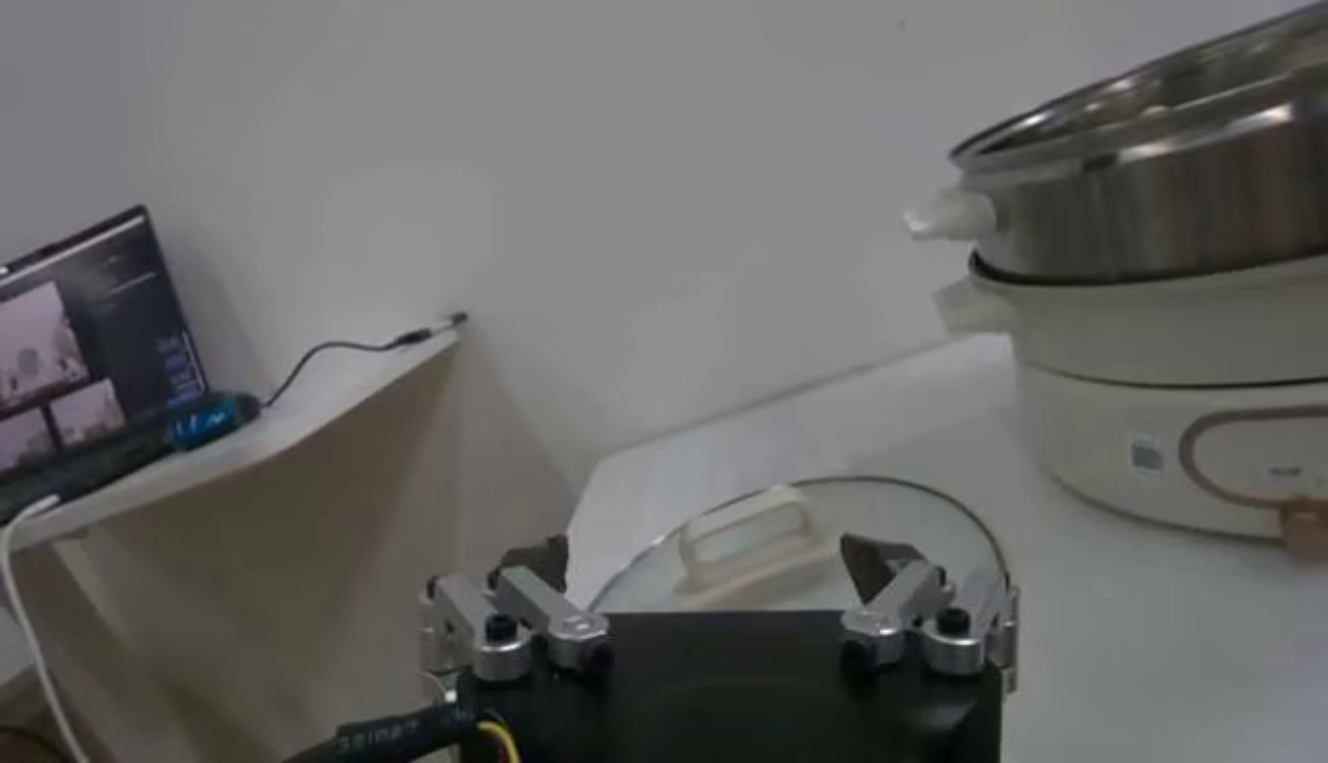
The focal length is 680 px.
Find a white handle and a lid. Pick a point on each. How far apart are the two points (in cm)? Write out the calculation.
White handle: at (976, 312), depth ≈ 41.3 cm
Lid: at (754, 556), depth ≈ 43.8 cm
Offset across the image ≈ 20.3 cm
Depth offset = 43.8 - 41.3 = 2.5 cm
Distance = √(offset across the image² + depth offset²) = √(20.3² + 2.5²) = 20.5 cm
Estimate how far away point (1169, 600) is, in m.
0.327
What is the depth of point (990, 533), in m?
0.422
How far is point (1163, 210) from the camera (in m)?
0.292
